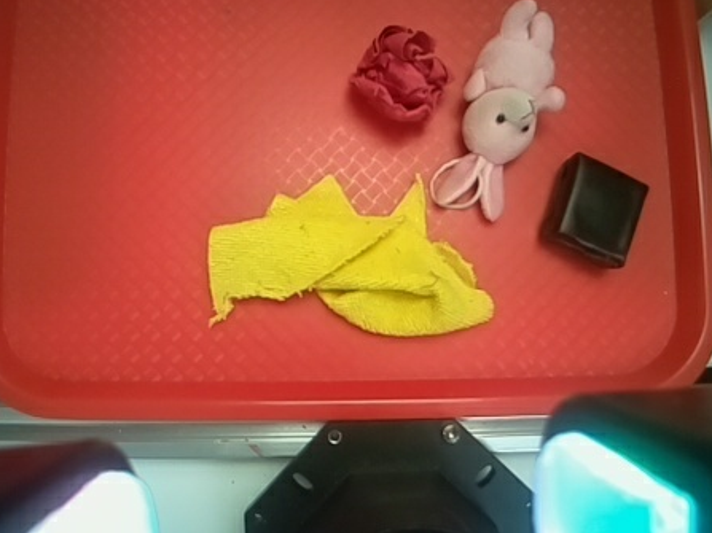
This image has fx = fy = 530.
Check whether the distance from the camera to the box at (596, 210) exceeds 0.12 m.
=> yes
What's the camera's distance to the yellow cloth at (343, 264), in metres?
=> 0.270 m
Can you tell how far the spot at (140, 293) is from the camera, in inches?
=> 11.0 in
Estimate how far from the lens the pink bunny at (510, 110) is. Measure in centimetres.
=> 25.8 cm
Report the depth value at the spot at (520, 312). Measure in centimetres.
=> 28.5 cm
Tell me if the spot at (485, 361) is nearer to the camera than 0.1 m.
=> no
